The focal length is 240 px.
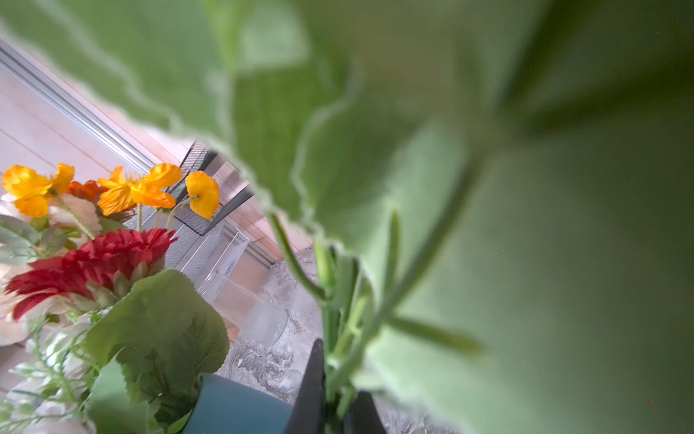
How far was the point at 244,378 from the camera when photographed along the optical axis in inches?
22.13

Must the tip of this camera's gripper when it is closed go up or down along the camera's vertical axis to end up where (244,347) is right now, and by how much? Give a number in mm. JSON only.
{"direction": "down", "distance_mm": 291}

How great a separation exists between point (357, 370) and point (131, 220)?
28.5 centimetres

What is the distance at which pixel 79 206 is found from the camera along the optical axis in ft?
0.752

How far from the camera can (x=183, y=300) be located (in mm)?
197

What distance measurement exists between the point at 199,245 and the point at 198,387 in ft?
1.906

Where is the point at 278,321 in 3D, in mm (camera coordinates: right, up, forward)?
(-122, -241, 571)

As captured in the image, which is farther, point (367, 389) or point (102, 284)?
point (102, 284)

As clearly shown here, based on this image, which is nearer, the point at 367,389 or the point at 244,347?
the point at 367,389

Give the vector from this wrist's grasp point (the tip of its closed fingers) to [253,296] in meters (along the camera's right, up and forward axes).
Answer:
(-0.176, -0.132, 0.467)

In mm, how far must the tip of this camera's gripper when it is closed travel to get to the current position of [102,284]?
164

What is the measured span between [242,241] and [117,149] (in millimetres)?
438

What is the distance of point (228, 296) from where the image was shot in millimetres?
521

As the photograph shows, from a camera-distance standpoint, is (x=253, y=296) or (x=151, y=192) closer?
(x=151, y=192)

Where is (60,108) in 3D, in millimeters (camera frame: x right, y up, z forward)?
(-729, 266, 653)

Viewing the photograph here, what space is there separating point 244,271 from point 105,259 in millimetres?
742

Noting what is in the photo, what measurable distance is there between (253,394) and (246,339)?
0.483 metres

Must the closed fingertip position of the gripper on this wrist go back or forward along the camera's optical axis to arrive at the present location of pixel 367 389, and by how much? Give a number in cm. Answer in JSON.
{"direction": "back", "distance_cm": 2.8}

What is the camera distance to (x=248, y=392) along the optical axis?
9.54 inches

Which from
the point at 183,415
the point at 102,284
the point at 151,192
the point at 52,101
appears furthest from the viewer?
the point at 52,101

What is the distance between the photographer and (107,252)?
0.165 m

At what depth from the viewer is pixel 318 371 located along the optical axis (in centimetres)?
7.3

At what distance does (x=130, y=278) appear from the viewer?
6.75 inches

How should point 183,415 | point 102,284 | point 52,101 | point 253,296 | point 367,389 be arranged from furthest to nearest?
point 52,101 → point 253,296 → point 183,415 → point 102,284 → point 367,389

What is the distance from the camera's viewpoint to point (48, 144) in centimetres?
63.0

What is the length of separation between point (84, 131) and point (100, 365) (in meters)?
0.819

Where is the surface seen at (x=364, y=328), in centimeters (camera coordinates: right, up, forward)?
(1.0, -3.1, 7.0)
